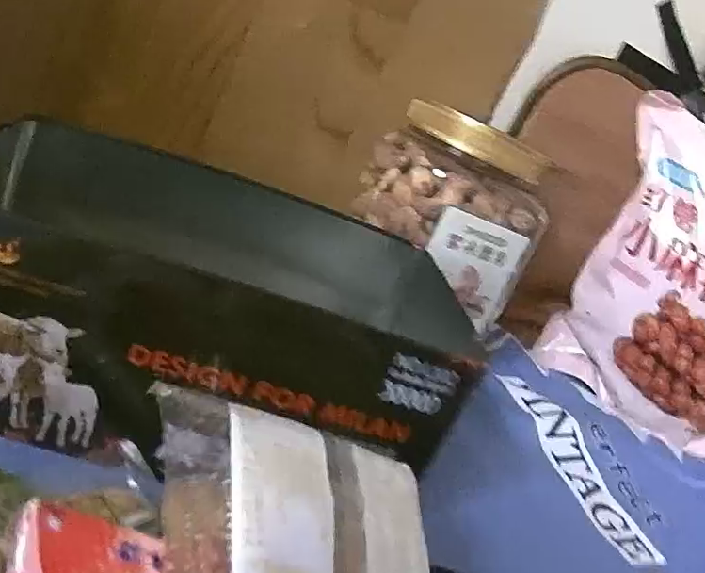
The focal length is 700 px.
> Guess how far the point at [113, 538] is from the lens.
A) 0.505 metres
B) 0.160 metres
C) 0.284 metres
B) 0.160 metres
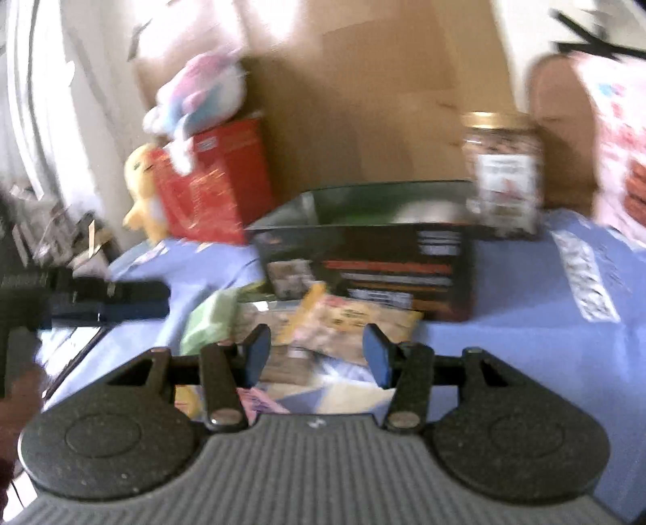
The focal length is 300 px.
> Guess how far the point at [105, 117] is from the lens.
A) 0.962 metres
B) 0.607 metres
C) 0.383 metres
B) 0.607 metres
